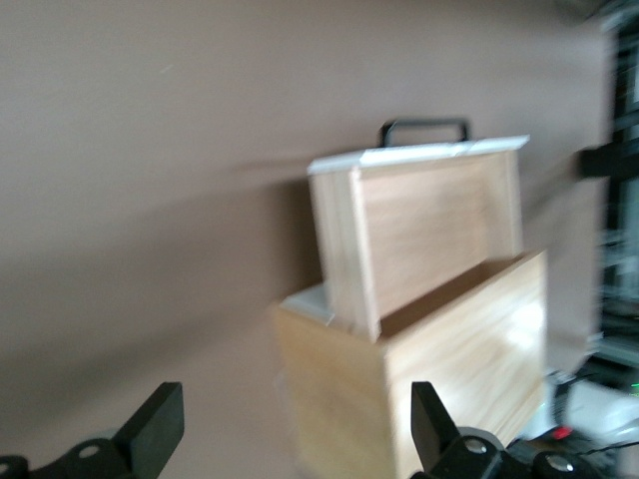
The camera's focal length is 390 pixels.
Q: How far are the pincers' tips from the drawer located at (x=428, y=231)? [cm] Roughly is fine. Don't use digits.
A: Forty-four centimetres.
